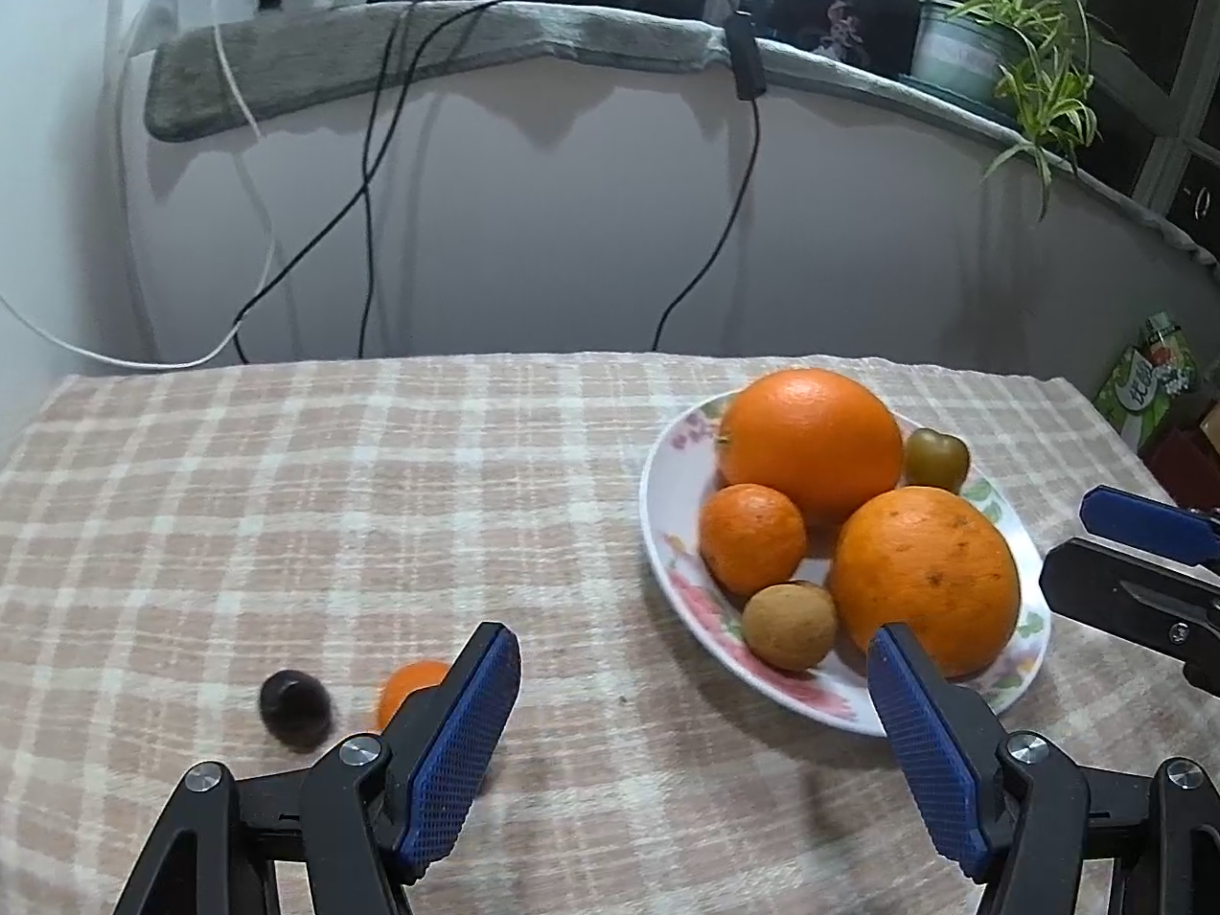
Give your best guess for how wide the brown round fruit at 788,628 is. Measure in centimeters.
approximately 3.0 centimetres
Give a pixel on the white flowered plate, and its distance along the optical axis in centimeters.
668,548, 19.8 centimetres
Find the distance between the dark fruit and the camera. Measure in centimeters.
approximately 13.5 centimetres
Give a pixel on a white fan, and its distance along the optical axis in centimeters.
No white fan in view, so I can't say.
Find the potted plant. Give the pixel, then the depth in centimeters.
984,45, 41.0 centimetres
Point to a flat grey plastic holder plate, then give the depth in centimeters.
I can't spot any flat grey plastic holder plate.
